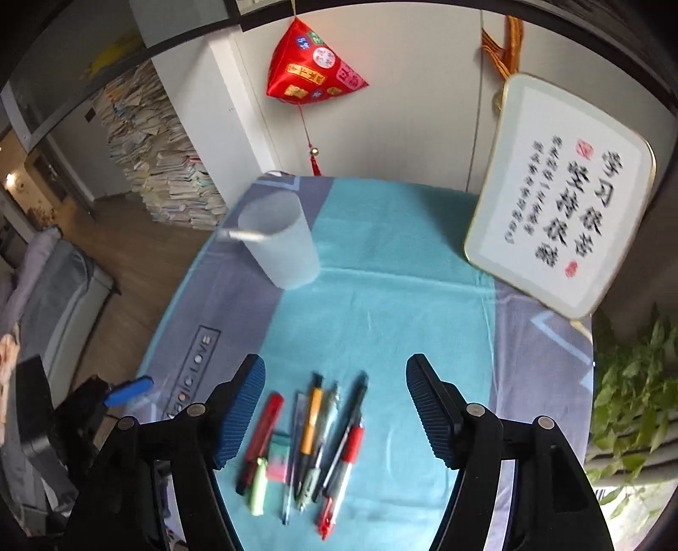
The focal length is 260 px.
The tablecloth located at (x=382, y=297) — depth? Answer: ~29.1 cm
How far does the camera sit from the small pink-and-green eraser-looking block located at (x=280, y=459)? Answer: ~20.7 cm
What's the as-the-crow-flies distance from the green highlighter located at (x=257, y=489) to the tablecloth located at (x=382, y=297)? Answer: ~24.8 cm
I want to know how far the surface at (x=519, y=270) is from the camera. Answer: ~24.8 cm
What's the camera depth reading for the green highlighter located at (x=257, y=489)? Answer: ~19.3 cm
